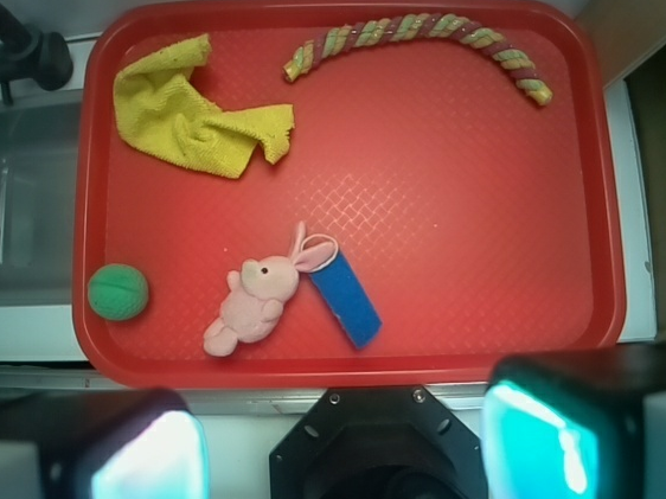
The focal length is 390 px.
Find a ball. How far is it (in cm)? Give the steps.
Position in the image: (117, 292)
Edges: (88, 292), (148, 292)
Size in pixels = 148 - 88 = 60 px
Real size: about 3.8 cm
Depth = focal length * real size / size in pixels = 390 * 3.8 / 60 = 24.7 cm
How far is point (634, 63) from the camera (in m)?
0.26
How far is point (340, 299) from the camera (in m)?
0.27
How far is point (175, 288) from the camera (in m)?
0.29
